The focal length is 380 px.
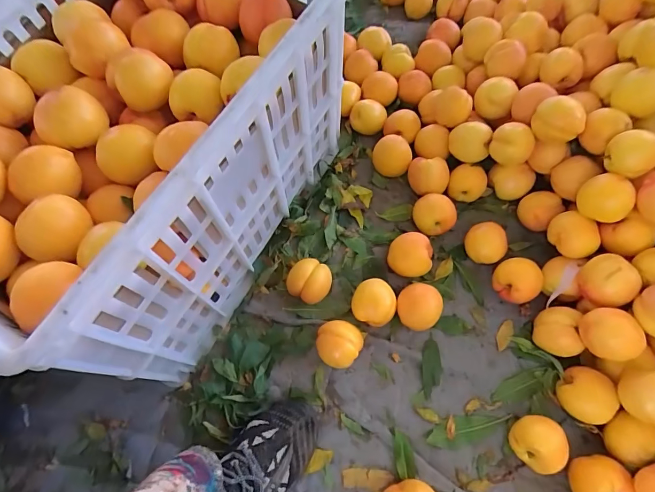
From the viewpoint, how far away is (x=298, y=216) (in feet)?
1.99

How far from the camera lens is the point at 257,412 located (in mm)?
498

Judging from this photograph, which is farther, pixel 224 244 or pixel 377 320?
pixel 377 320

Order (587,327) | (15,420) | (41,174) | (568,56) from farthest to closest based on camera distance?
1. (568,56)
2. (15,420)
3. (587,327)
4. (41,174)

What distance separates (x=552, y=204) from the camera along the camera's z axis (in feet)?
1.82

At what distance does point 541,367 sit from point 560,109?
1.144 feet

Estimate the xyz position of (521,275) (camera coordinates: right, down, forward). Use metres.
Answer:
(0.267, 0.040, 0.525)

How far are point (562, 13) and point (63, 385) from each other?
0.97 m

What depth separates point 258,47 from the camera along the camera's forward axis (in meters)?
0.49

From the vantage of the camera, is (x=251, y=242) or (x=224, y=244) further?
(x=251, y=242)

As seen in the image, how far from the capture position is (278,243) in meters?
0.60

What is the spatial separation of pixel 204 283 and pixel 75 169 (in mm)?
187

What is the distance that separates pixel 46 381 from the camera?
20.74 inches

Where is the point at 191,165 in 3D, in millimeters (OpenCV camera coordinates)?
(-115, -68, 323)

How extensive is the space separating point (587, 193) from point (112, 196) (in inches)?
22.87

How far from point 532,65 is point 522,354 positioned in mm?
450

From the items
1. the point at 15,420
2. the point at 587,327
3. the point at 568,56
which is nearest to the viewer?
the point at 587,327

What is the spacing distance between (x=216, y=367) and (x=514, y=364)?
412 millimetres

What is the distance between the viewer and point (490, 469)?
0.48m

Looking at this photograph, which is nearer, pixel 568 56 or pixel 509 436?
pixel 509 436

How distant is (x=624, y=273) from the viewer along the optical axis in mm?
462

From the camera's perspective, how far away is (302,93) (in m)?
0.47

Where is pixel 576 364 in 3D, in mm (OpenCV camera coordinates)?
(329, 157, 504)
